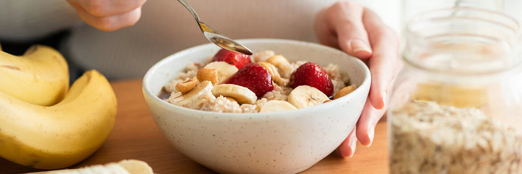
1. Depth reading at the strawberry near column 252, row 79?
0.402 metres
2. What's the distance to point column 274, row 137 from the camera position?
0.353 metres
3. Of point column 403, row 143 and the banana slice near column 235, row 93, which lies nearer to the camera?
Point column 403, row 143
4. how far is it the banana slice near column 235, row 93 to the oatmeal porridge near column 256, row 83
0.026 metres
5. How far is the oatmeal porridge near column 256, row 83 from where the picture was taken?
0.402 metres
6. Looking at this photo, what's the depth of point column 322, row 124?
0.361 metres
